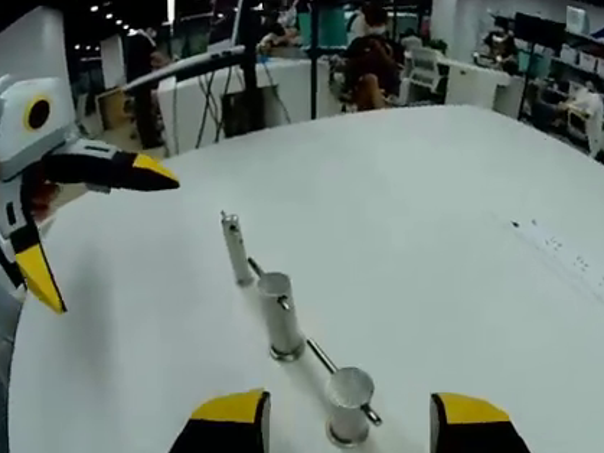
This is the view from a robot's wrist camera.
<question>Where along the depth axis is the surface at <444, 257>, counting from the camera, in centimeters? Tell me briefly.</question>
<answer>Along the camera's viewing axis, the surface at <444, 257> is 26.7 centimeters out.</answer>
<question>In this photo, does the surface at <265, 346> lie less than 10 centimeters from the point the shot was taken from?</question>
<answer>No.</answer>
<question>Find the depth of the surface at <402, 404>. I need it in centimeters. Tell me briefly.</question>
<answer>Seen from the camera, the surface at <402, 404> lies at a depth of 15.9 centimeters.</answer>
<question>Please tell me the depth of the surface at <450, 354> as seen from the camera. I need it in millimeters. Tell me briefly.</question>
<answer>The surface at <450, 354> appears at a camera distance of 184 millimeters.</answer>
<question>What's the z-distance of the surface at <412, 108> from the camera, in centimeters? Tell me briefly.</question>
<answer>The depth of the surface at <412, 108> is 74.1 centimeters.</answer>
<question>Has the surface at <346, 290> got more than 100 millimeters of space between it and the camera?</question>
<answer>Yes.</answer>
